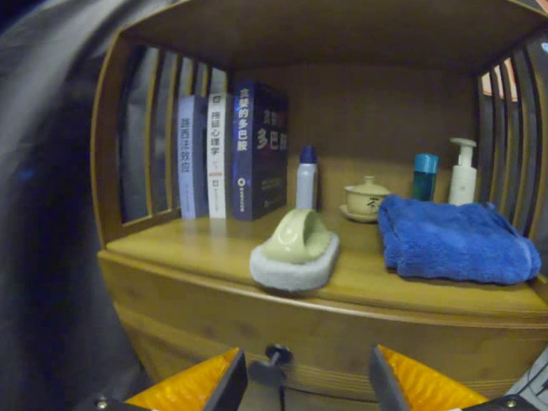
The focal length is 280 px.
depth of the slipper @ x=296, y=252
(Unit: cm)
22.4 centimetres.
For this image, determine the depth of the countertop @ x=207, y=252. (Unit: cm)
31.2 centimetres.
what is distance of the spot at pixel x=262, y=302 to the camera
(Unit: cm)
22.8 centimetres.
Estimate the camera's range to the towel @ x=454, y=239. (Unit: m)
0.218 metres.
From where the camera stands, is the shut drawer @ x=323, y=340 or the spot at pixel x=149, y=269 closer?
The shut drawer @ x=323, y=340.
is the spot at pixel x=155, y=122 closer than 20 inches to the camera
Yes.
